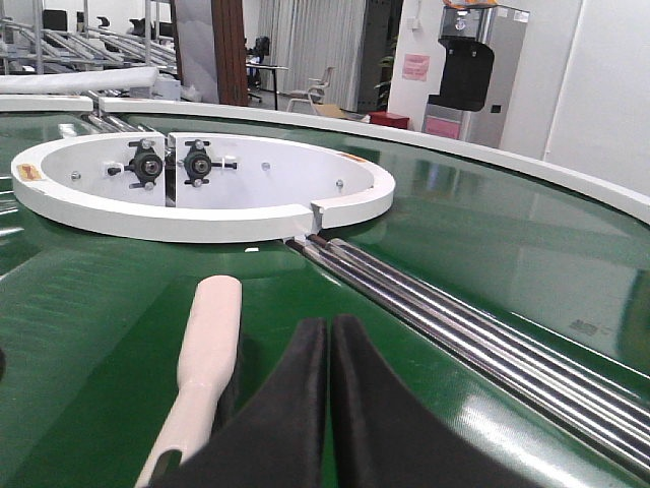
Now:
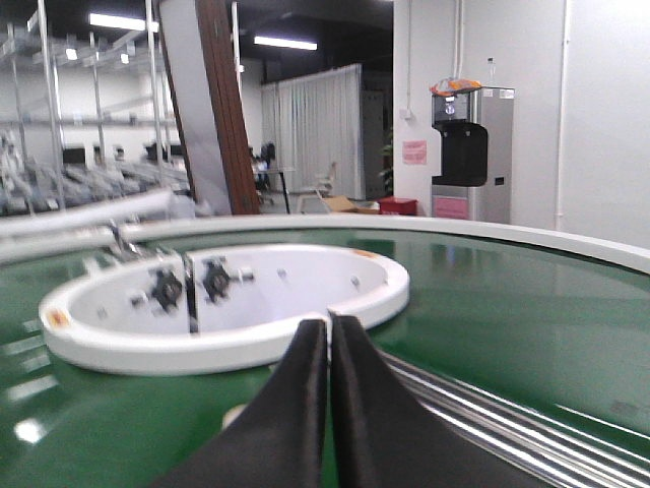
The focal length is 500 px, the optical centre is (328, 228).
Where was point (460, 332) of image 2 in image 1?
[436, 241]
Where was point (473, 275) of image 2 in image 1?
[456, 192]
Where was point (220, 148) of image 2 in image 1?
[214, 28]
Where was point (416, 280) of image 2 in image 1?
[400, 189]
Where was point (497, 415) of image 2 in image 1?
[461, 317]
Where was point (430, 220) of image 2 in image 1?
[422, 135]
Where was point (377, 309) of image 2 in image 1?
[360, 211]
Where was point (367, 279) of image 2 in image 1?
[352, 182]
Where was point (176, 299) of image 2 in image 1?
[154, 174]
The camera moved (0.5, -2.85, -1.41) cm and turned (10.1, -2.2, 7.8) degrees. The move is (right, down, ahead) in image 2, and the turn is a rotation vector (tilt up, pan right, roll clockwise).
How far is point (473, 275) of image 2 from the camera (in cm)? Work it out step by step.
In image 1: (456, 192)
Lens distortion: small
Without the rotation = (456, 192) rotated by (-10.1, 2.2, -7.8) degrees = (476, 262)
Disparity in y = 262 - 275 = -13 px
Pixels from centre = 262 - 228 = 34 px
Depth = (focal length * move down - pixels from centre * move ahead) / disparity = (500 * (-2.85) - 34 * (-1.41)) / (-13) = (-1425 - (-47.94)) / (-13) = -1377.06 / (-13) = 105.9 cm
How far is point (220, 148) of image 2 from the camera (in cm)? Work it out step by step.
In image 1: (214, 28)
Lens distortion: small
Without the rotation = (214, 28) rotated by (-10.1, 2.2, -7.8) degrees = (220, 140)
Disparity in y = 140 - 148 = -8 px, too small to triangulate
Depth: about 200.4 cm
